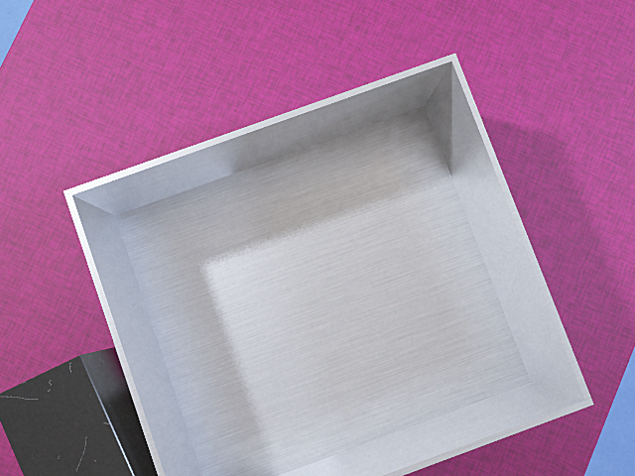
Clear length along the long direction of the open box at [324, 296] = 30.5 cm
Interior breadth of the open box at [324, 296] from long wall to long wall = 27.1 cm
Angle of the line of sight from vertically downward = 6°
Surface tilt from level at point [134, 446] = 90°
